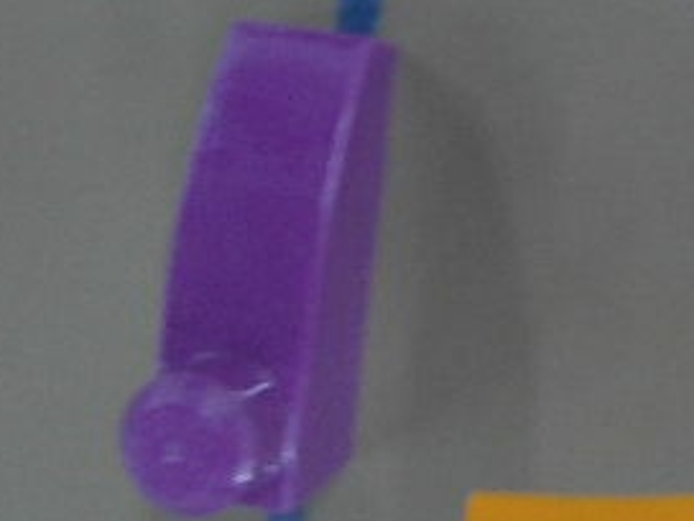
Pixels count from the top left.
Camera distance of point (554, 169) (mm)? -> approximately 249 mm
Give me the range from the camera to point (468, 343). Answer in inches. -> approximately 10.2 in
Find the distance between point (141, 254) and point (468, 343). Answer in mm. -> approximately 79 mm
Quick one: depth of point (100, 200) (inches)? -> approximately 11.1 in
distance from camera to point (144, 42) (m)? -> approximately 0.275 m
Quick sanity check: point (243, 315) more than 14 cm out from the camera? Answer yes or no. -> yes
